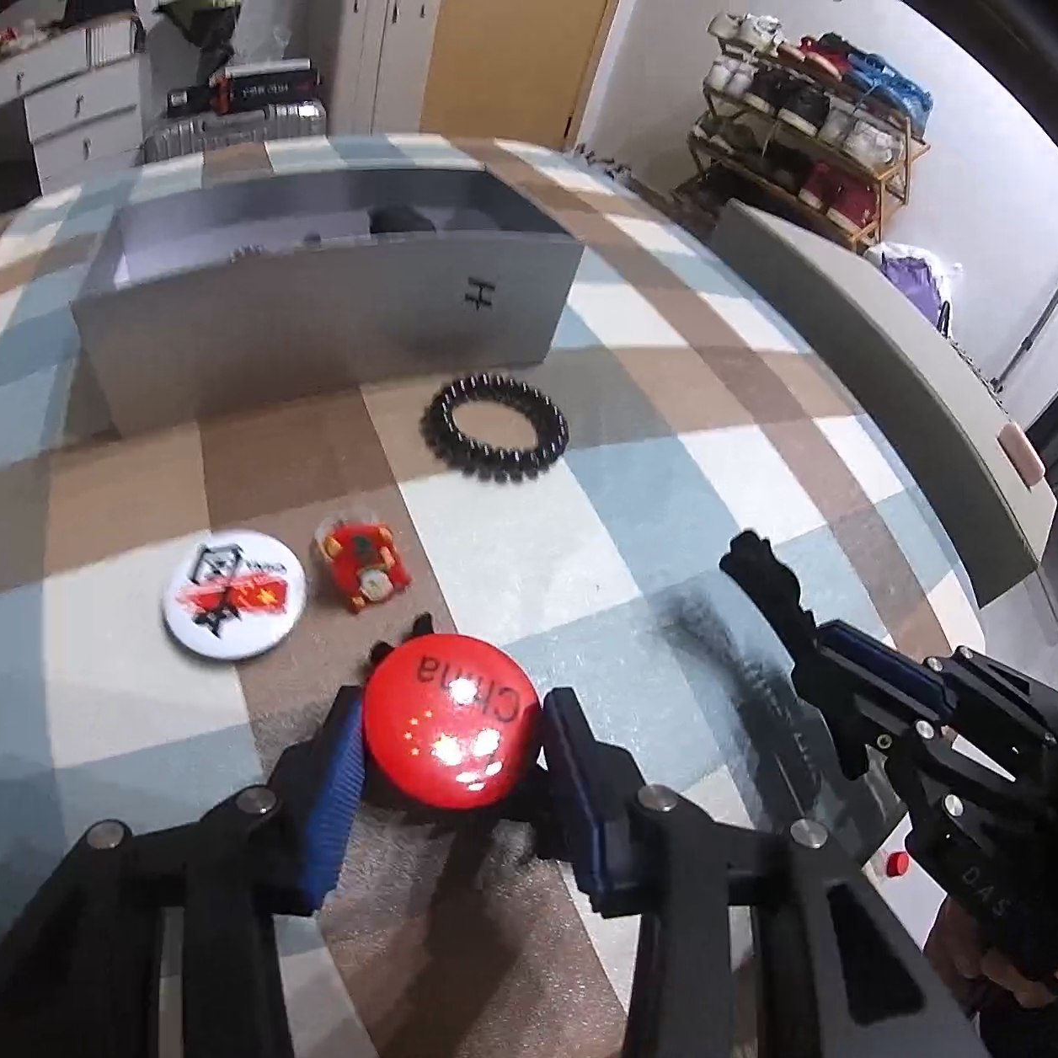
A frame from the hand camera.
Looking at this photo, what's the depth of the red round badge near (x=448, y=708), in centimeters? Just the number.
11.6
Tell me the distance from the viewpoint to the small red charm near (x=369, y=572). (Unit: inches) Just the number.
5.6
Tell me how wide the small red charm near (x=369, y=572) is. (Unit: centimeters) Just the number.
1.8
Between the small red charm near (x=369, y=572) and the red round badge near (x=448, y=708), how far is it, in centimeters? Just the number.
4.6
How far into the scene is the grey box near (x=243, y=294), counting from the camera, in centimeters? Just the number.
13.6
